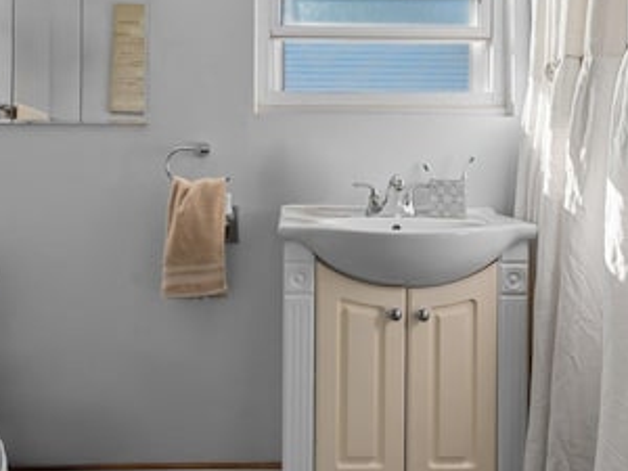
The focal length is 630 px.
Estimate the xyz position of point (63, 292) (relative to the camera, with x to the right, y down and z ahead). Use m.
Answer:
(-0.81, 0.18, 2.04)

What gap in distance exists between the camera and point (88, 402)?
6.81 feet

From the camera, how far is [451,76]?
213 centimetres

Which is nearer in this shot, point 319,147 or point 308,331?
point 308,331

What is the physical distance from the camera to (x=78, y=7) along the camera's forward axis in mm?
1911

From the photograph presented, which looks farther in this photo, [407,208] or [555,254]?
[407,208]

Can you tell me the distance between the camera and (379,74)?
6.91 feet

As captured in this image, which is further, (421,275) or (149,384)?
(149,384)

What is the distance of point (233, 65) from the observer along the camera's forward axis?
199cm

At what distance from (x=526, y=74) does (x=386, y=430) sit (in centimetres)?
120

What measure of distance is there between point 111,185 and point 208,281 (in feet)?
1.54

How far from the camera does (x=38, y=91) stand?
6.35 feet

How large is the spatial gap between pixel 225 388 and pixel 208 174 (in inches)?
27.4

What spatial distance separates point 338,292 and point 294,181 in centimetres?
53

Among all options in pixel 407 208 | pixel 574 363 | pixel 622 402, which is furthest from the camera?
pixel 407 208

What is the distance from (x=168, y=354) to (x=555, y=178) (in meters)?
1.30

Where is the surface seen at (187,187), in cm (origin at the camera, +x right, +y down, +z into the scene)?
(-38, -15, 186)

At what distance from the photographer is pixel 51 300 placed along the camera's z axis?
204 centimetres

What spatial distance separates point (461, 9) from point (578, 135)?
84cm

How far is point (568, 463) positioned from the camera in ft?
5.04

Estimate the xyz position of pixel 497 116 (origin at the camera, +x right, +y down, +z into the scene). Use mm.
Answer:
(605, -401, 2072)

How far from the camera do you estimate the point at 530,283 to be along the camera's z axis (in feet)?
5.80

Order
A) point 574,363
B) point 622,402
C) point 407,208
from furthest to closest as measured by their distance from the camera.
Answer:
1. point 407,208
2. point 574,363
3. point 622,402
